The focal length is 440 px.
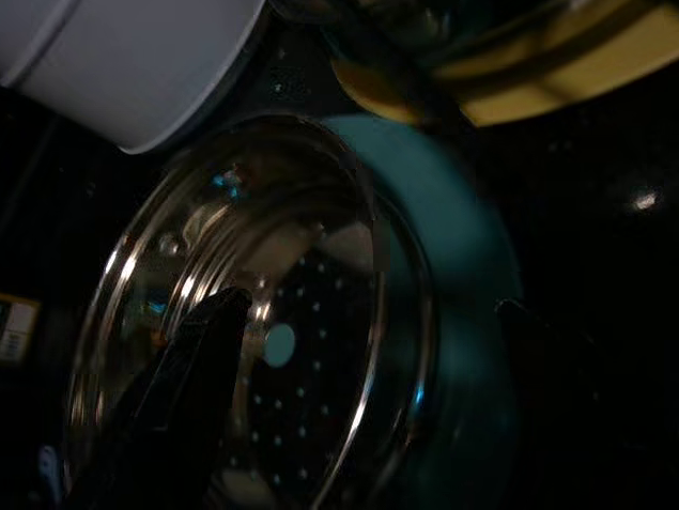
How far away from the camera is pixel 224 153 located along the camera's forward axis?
0.20 m

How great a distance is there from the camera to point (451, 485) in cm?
12.8

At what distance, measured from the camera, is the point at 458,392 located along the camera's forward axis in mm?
136

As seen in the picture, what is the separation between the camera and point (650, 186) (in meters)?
0.14

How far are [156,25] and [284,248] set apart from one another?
0.20 m

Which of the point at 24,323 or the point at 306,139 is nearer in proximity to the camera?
the point at 306,139

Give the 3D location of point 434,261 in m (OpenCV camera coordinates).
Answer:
(0.034, 0.002, 0.154)

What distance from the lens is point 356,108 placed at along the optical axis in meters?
0.24

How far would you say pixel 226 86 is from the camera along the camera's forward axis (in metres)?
0.34

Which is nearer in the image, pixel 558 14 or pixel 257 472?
pixel 558 14

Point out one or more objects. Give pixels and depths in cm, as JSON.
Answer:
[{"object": "small bowl", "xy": [265, 320], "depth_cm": 20.8}, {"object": "teal plate", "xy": [467, 276], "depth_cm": 15.1}]

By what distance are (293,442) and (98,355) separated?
0.10 m

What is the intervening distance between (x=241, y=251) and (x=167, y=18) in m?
0.19

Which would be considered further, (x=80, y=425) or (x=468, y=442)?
(x=80, y=425)

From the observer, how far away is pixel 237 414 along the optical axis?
207 millimetres

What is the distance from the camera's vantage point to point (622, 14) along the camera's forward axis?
136 mm

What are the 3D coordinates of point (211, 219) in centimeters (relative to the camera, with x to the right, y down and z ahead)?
(-6.6, -1.8, 22.2)

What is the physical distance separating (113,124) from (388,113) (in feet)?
0.86
